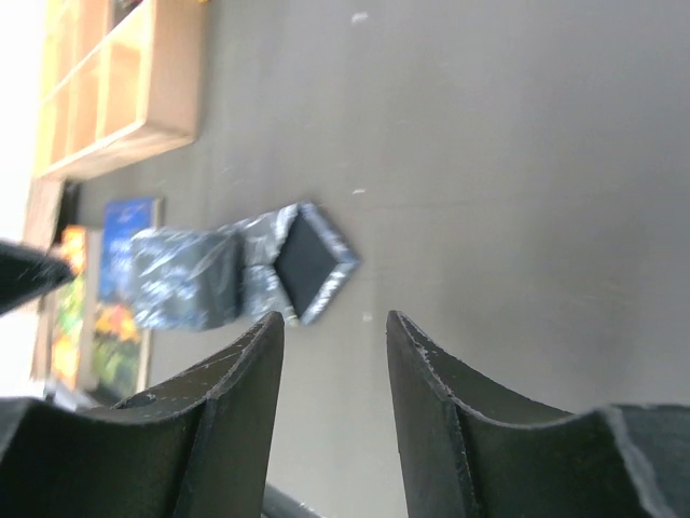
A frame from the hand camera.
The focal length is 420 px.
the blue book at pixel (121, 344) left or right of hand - Left.
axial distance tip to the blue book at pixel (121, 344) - 143 mm.
